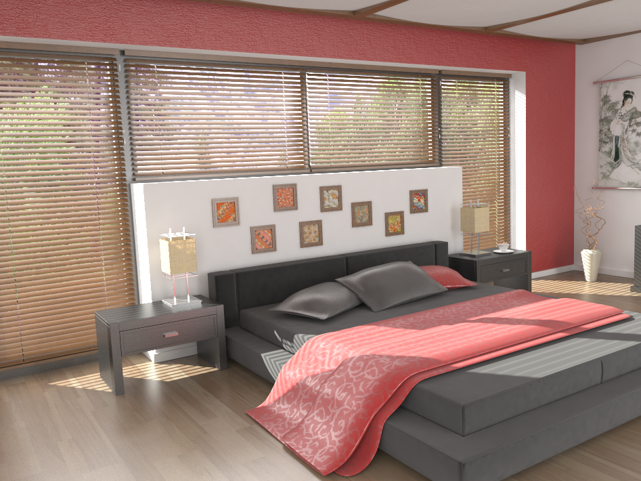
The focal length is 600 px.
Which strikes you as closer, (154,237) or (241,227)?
(154,237)

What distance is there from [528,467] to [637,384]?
2.73 ft

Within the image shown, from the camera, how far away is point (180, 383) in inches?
143

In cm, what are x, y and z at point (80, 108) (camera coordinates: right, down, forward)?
(-157, -87, 392)

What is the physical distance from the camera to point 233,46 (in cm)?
427

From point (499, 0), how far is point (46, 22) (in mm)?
2910

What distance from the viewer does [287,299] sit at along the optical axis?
3.91 metres

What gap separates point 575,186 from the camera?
650cm

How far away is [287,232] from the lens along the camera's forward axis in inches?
178

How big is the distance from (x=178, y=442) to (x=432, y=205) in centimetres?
321

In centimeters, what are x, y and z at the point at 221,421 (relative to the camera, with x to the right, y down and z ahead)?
(-50, 92, 307)

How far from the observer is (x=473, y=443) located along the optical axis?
233cm

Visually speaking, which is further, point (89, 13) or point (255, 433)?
point (89, 13)

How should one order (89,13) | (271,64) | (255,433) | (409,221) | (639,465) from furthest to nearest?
(409,221) > (271,64) > (89,13) > (255,433) > (639,465)

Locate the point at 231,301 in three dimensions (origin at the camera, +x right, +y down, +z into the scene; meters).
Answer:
(-0.61, 0.42, 4.12)

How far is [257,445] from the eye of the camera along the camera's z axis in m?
2.80

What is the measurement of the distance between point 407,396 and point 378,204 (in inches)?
98.6

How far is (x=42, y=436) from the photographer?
299cm

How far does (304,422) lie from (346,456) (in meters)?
0.37

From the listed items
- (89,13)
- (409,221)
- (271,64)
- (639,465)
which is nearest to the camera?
(639,465)

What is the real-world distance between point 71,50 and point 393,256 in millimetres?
2762

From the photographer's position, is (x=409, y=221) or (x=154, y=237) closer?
(x=154, y=237)

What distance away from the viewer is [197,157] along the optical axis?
4.38m
